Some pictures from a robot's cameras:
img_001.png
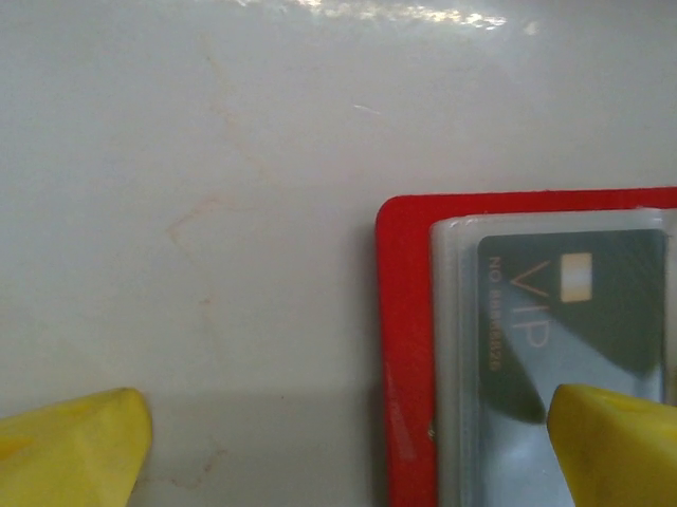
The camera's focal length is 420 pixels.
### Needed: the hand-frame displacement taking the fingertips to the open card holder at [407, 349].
Right by 0.5 inches; up by 0.5 inches; forward by 0.2 inches

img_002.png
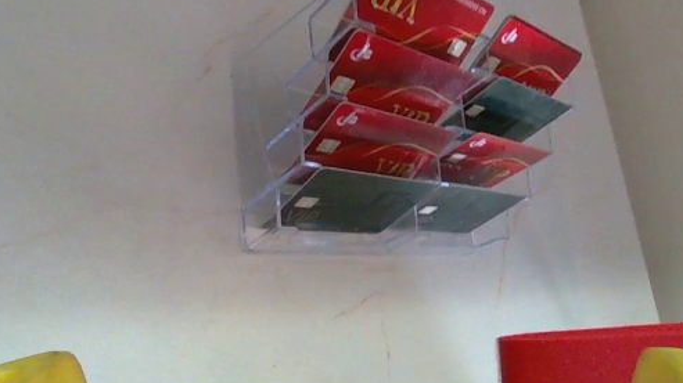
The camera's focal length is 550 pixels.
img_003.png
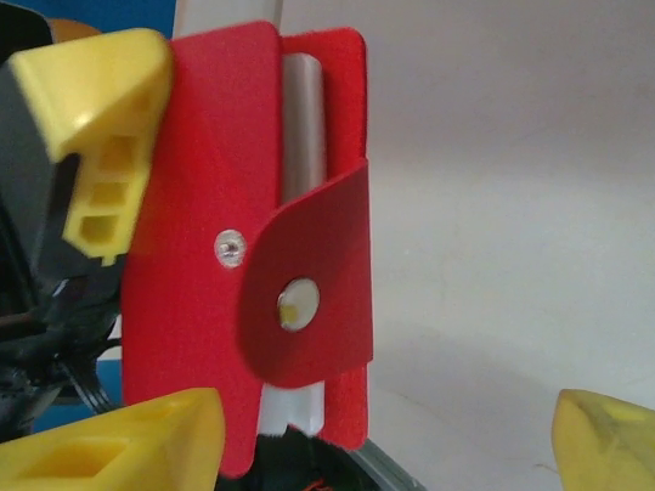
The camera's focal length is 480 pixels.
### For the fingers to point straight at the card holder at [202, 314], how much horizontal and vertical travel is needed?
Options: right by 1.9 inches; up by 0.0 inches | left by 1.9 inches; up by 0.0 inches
left by 1.9 inches; up by 0.0 inches

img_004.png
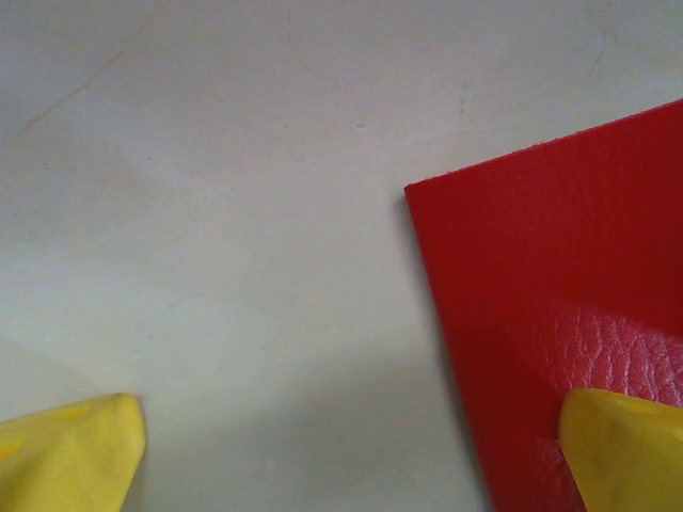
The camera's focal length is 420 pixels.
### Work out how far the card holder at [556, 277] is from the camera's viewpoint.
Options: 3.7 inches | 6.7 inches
3.7 inches

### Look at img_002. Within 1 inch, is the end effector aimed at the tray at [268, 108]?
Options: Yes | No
No

